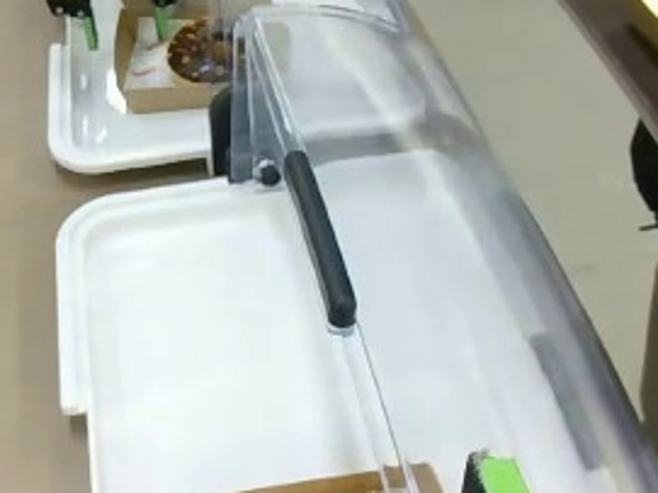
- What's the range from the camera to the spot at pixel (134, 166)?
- Its depth is about 64.6 centimeters.
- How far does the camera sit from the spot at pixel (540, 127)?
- That's 211.9 centimeters.
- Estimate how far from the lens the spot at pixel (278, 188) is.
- 62.8 centimeters, roughly.
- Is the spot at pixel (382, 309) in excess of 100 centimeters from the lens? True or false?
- False.
